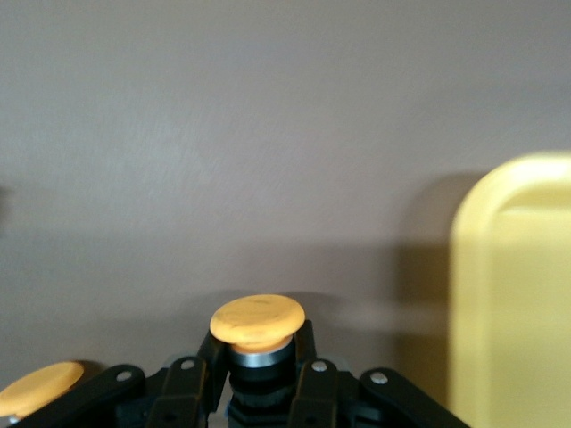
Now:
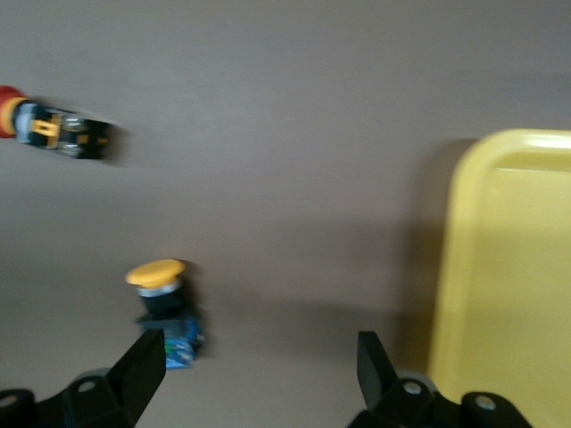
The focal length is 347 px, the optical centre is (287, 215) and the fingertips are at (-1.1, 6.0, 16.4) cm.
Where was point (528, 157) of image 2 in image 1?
[546, 194]
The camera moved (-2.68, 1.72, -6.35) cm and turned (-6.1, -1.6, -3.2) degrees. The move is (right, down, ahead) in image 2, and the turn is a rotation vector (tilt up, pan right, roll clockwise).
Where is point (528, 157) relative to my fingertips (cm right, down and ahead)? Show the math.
Same point in image 1: (546, 194)
Lens distortion: small
Without the rotation = (546, 194) rotated by (6.1, 1.6, 3.2) degrees = (566, 171)
Parallax in x = 566 - 528 = 38 px
Pixels from centre = 566 - 287 = 279 px
Depth = (focal length * move right - pixels from centre * move ahead) / parallax = (347 * (-2.68) - 279 * (-6.35)) / 38 = (-929.96 - (-1771.65)) / 38 = 841.69 / 38 = 22.1 cm
Right of the camera ≈ 15.6 cm
Down from the camera ≈ -3.8 cm
From the fingertips = (right, down, depth) - fingertips = (15.6, -3.8, 22.1) - (-1.1, 6.0, 16.4) = (16.7, -9.8, 5.7) cm
Between the fingers? no
